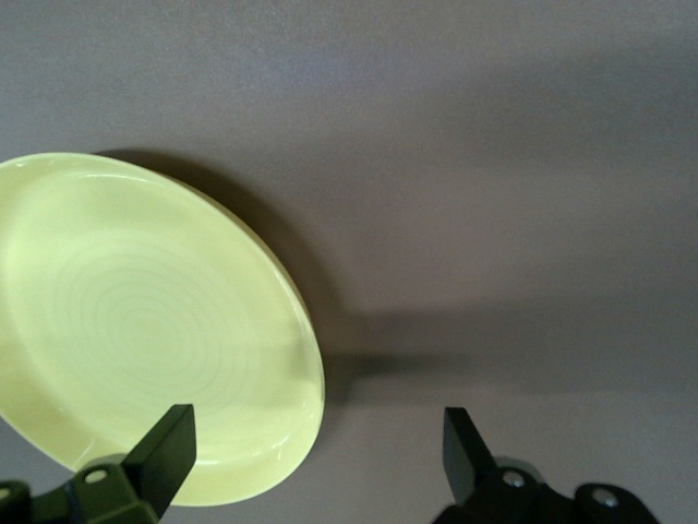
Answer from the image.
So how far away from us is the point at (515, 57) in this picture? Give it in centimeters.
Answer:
Its depth is about 13.2 centimeters.
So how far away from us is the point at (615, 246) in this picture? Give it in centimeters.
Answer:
Its depth is about 15.0 centimeters.
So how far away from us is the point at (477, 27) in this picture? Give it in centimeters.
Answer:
Its depth is about 13.1 centimeters.
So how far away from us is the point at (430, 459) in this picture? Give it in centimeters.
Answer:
Its depth is about 20.5 centimeters.
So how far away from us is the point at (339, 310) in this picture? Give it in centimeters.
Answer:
Its depth is about 18.1 centimeters.
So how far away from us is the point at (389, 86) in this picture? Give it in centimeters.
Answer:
Its depth is about 14.2 centimeters.
